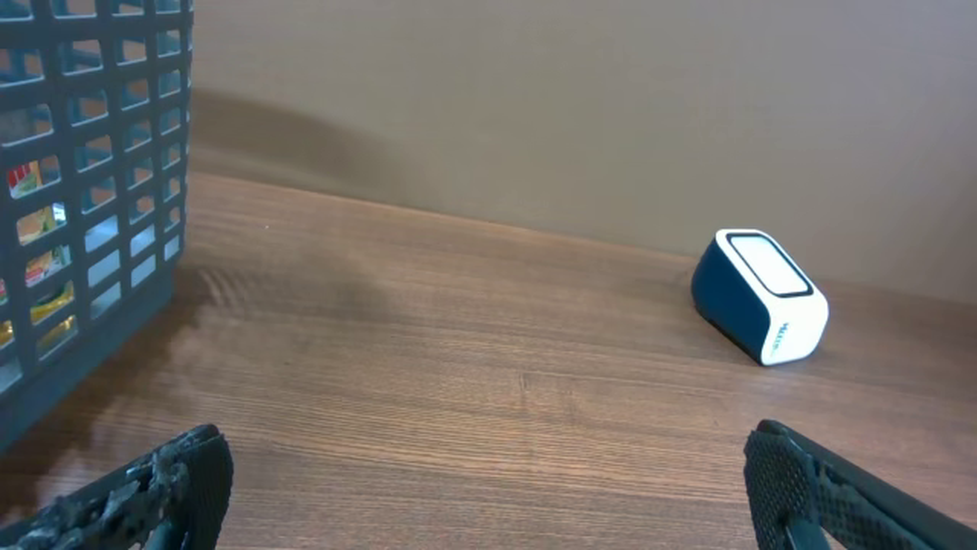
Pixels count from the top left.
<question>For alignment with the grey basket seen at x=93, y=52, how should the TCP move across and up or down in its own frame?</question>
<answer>Left by 19.6 cm, up by 6.5 cm.</answer>
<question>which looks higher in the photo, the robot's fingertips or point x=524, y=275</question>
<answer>Point x=524, y=275.</answer>
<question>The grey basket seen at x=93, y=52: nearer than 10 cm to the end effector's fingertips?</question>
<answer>No.</answer>
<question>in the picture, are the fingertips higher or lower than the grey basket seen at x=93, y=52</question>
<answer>Lower.</answer>
